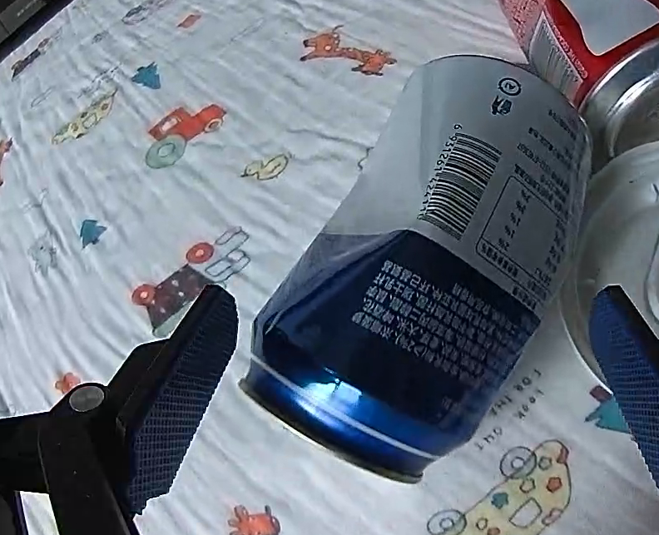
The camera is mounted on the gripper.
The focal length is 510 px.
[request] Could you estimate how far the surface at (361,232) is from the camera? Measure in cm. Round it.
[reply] 12 cm.
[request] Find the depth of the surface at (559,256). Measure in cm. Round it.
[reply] 12 cm.
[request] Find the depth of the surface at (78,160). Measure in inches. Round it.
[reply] 10 in.
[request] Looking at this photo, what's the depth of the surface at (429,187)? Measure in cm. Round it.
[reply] 11 cm.
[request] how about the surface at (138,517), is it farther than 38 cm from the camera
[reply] No.
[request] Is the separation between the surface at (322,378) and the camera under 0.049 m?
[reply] No.
